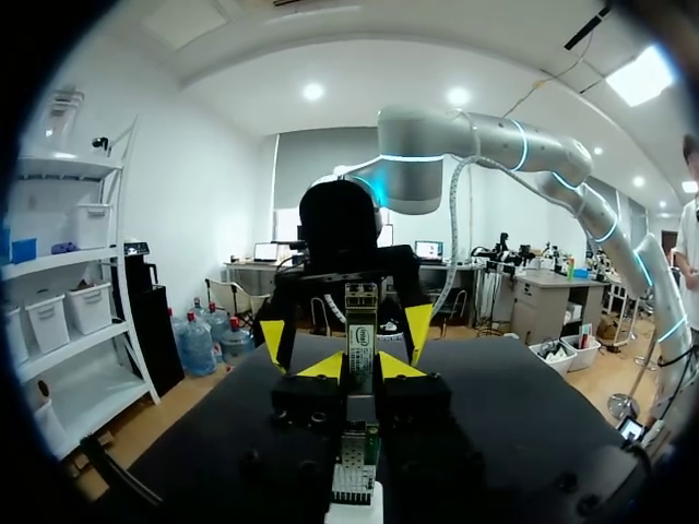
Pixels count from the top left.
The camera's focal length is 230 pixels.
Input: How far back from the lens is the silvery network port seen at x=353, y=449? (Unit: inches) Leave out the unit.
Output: 4
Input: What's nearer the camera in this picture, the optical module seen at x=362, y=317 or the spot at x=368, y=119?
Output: optical module seen at x=362, y=317
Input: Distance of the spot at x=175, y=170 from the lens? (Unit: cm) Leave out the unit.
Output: 143
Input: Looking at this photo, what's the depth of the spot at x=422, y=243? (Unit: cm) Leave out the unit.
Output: 265
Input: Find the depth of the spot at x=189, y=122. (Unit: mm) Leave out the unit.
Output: 1420
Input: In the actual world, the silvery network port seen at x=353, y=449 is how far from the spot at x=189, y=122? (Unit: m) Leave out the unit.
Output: 2.59
